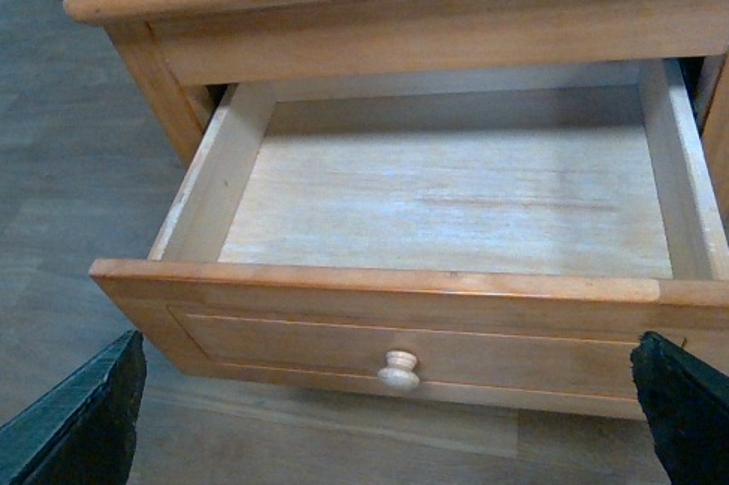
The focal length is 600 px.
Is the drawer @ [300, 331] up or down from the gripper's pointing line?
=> down
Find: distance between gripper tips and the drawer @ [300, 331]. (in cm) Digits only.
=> 25.9
